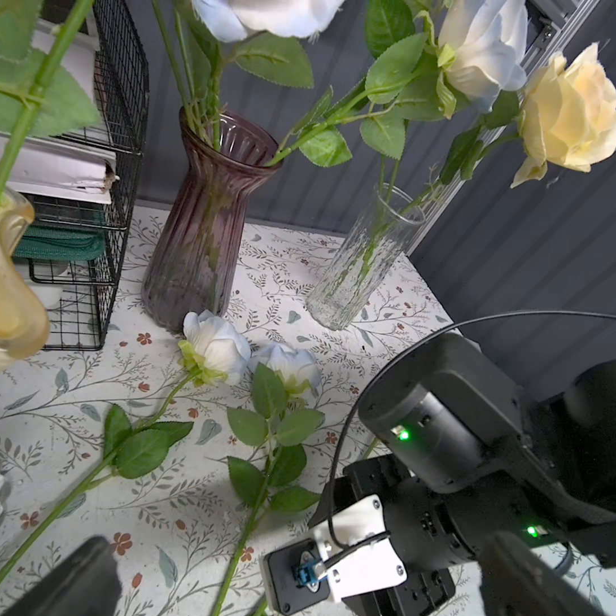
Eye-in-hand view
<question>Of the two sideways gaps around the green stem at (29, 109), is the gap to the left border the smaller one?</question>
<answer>Yes.</answer>
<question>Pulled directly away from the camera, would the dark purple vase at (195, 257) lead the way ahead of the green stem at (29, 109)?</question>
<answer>Yes.</answer>
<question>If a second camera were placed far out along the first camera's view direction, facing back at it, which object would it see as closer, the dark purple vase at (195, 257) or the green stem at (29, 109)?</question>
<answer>The dark purple vase.</answer>
